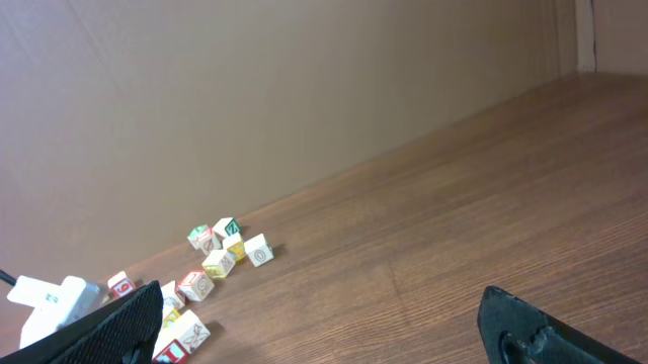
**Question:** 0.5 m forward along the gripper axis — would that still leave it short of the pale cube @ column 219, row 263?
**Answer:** no

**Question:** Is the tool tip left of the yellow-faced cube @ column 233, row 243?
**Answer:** no

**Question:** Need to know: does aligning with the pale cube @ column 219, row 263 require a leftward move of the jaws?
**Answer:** yes

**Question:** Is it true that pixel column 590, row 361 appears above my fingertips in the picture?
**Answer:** No.

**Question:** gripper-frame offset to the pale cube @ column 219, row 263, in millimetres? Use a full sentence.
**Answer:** The hand-frame displacement from the fingertips to the pale cube @ column 219, row 263 is 149 mm left, 233 mm down and 308 mm forward.

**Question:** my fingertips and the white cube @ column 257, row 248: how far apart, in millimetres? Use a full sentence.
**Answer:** The separation between the fingertips and the white cube @ column 257, row 248 measures 382 mm.

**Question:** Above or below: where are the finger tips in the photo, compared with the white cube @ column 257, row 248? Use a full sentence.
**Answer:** In the photo, the finger tips are below the white cube @ column 257, row 248.

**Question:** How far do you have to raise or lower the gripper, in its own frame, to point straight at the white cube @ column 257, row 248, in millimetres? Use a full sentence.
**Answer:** In the gripper's frame, the vertical correction needed to align with the white cube @ column 257, row 248 is 206 mm down.

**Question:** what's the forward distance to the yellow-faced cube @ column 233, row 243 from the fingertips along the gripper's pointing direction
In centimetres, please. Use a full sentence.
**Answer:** To be level with the yellow-faced cube @ column 233, row 243, the gripper must still advance 34.0 cm.

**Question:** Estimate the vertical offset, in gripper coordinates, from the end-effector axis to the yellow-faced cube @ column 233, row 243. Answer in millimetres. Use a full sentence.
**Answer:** The up/down move of the end effector in its own frame that lines it up with the yellow-faced cube @ column 233, row 243 is 220 mm down.

